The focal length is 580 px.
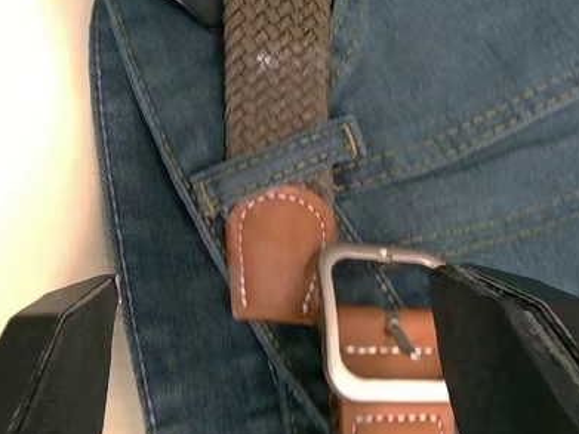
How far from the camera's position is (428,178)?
6.38 inches

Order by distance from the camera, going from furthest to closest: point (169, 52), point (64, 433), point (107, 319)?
1. point (169, 52)
2. point (107, 319)
3. point (64, 433)

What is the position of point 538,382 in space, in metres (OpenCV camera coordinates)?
(0.028, 0.019, 0.068)

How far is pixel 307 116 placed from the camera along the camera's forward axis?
15.1 cm

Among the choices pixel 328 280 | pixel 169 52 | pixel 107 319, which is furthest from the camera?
pixel 169 52

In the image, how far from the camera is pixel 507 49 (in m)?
0.179

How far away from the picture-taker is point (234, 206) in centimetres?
14.3

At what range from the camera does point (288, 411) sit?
0.136 metres

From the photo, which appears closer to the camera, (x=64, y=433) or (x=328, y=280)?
(x=64, y=433)

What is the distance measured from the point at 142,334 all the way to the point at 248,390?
0.097 ft

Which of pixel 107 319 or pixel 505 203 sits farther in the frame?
pixel 505 203

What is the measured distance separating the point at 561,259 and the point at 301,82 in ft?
0.283

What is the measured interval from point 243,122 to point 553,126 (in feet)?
0.299

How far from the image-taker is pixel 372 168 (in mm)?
159

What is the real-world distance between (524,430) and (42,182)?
146mm

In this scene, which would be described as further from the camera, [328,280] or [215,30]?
[215,30]

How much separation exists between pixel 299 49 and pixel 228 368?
0.272 ft

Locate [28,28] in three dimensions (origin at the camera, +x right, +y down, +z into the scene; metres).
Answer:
(-0.084, -0.061, 0.186)

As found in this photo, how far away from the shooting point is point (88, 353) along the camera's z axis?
83 millimetres

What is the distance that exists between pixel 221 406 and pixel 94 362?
57 millimetres

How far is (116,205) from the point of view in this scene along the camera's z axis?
6.12 inches

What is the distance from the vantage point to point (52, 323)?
0.074 m

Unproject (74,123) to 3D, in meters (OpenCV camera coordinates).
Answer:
(-0.065, -0.028, 0.173)
